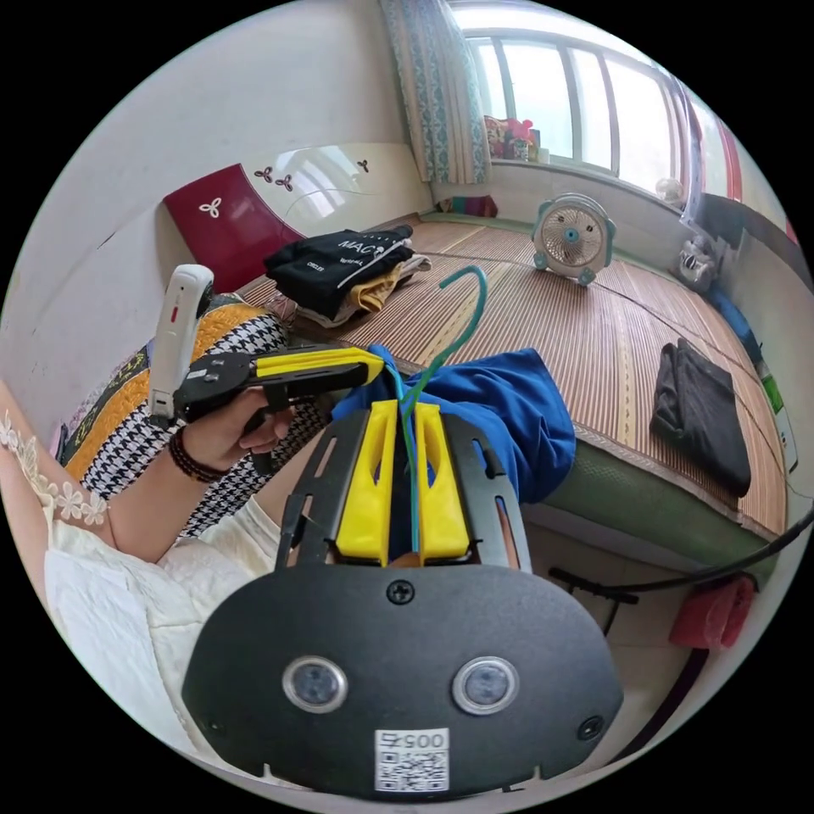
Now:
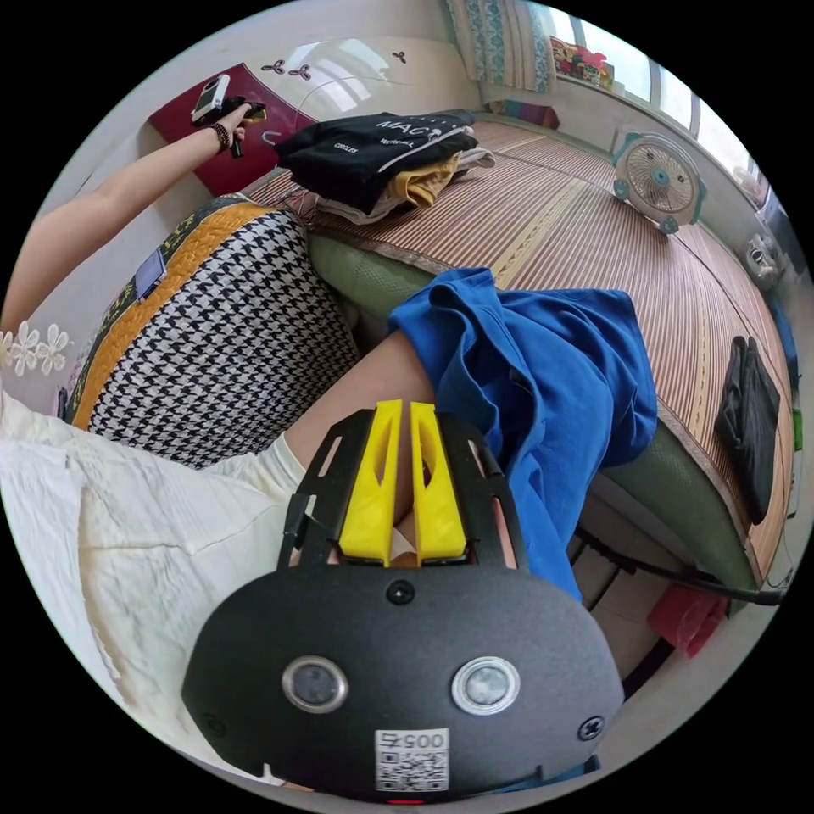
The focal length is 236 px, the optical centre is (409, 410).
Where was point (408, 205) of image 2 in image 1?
[363, 311]
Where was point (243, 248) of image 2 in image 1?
[239, 342]
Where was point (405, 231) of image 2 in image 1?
[361, 332]
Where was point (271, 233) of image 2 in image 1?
[261, 333]
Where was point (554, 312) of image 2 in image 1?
[468, 376]
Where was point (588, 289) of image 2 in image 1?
[501, 354]
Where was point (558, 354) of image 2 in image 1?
[462, 405]
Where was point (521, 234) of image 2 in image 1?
[448, 322]
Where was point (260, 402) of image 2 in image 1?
[246, 471]
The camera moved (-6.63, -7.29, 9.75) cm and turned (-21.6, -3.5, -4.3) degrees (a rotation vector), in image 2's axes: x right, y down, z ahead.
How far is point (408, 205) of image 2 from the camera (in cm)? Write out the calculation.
Same point in image 1: (363, 311)
Lens distortion: too large to triangulate
Estimated depth ≈ 43.7 cm
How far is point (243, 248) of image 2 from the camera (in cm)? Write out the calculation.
Same point in image 1: (239, 342)
Lens distortion: too large to triangulate
Estimated depth ≈ 33.1 cm
